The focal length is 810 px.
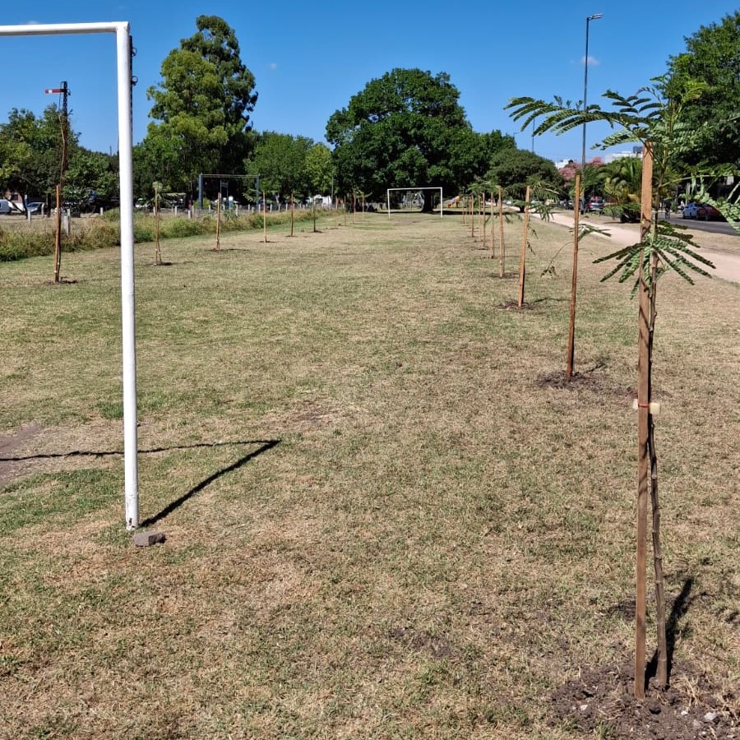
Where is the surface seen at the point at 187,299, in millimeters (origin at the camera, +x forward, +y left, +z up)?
(13719, 3075, 1187)

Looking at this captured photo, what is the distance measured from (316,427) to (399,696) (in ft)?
11.5

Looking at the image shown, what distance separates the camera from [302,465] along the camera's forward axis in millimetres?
5480

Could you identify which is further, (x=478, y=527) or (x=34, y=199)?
(x=34, y=199)

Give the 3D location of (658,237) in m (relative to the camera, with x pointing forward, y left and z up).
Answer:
(2.65, -0.94, 0.43)

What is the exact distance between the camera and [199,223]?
3297 centimetres

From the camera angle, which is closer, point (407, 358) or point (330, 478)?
point (330, 478)

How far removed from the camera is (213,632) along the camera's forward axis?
134 inches

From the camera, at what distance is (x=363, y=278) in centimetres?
1712

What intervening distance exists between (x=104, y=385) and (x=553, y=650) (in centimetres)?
576

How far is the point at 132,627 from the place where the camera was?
3.43 m

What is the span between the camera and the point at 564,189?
322 inches

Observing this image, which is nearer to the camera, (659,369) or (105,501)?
(105,501)

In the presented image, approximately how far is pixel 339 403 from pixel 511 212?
32.0 feet

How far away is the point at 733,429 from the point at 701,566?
2.54 meters

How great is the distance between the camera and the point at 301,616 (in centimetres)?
353

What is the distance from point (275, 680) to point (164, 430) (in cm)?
361

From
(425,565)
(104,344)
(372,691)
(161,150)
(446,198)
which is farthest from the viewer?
(446,198)

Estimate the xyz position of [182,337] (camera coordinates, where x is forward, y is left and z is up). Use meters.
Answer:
(10.45, 2.42, 0.42)

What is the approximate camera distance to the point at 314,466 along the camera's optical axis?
5465 mm

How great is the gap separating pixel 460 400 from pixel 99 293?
9155mm

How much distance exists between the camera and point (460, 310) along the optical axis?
12.4 metres

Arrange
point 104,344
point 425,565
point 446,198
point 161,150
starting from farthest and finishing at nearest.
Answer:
point 446,198 > point 161,150 > point 104,344 > point 425,565
